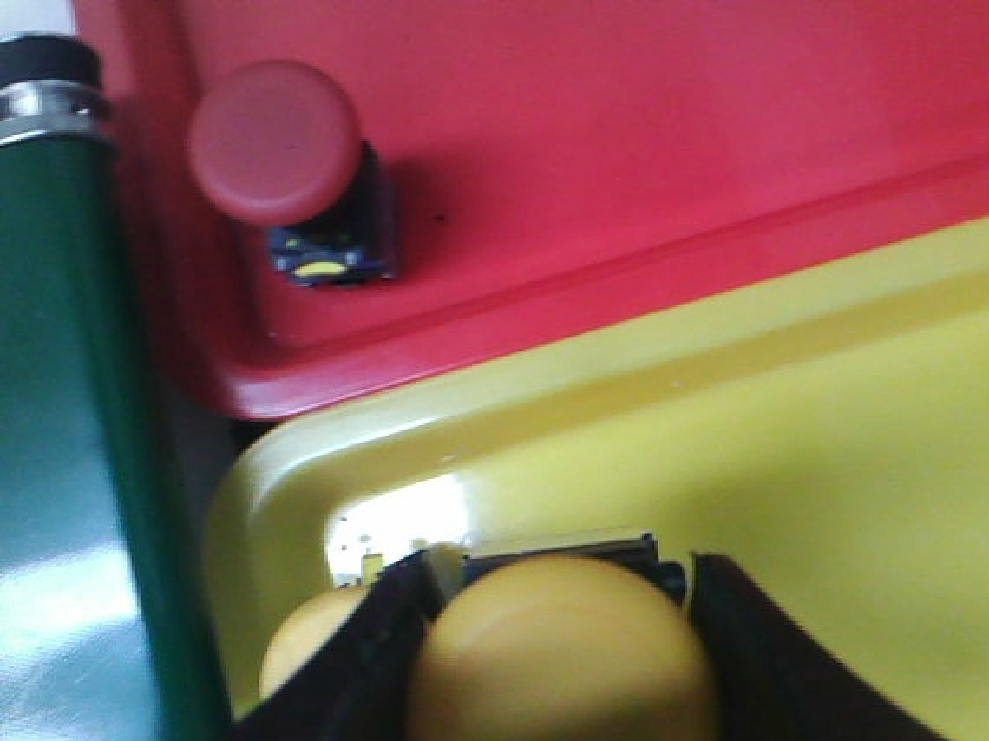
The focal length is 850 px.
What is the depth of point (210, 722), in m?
0.196
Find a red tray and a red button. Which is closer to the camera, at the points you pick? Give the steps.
Red tray: at (602, 163), depth ≈ 28.0 cm
Red button: at (275, 143), depth ≈ 20.3 cm
Depths: 20.3 < 28.0
Answer: red button
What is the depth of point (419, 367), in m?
0.242
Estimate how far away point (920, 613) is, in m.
0.259
